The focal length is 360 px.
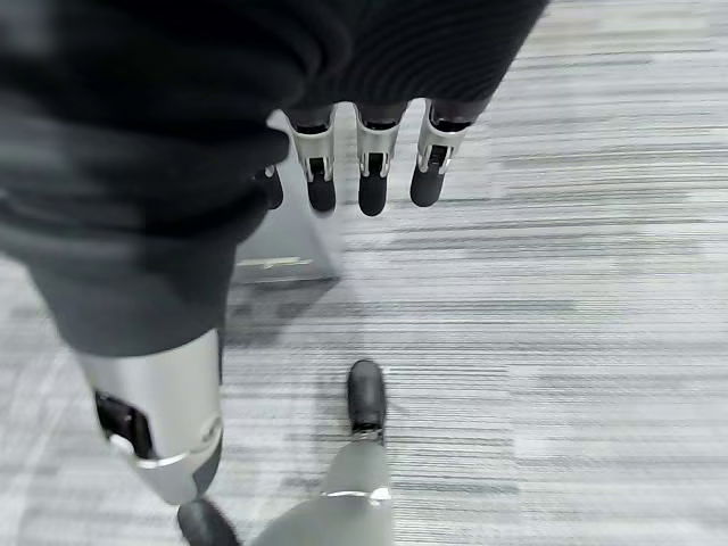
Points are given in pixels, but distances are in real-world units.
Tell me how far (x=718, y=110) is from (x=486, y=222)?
0.494m

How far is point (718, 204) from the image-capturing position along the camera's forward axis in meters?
0.625

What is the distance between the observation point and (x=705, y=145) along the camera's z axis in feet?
2.134

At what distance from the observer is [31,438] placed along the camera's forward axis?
26.75 inches

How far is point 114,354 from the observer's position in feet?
0.305

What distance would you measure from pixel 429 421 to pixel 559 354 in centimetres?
24.6

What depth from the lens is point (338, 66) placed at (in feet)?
0.235

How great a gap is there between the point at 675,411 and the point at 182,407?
0.751 metres

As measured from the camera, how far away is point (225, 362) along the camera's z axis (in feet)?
2.178

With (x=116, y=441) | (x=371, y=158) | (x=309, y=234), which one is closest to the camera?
(x=116, y=441)

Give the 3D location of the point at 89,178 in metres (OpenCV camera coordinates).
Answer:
(-0.045, -0.019, 0.062)

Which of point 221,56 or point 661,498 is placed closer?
point 221,56

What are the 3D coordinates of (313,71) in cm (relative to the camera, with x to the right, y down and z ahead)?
(-0.7, -4.7, 7.8)

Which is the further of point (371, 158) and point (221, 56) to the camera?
point (371, 158)

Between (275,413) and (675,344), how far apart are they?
2.229ft

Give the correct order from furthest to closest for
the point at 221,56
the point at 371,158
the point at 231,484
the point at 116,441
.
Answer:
the point at 231,484
the point at 371,158
the point at 116,441
the point at 221,56

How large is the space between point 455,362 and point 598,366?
0.755ft

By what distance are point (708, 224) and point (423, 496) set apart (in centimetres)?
67.7

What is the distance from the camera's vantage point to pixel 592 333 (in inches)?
23.89

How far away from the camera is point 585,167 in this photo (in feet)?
2.172

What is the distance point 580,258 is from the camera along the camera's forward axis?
0.632m

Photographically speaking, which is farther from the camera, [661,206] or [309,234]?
[661,206]

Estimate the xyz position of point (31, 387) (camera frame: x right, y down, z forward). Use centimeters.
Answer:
(-61.5, 19.1, 69.9)
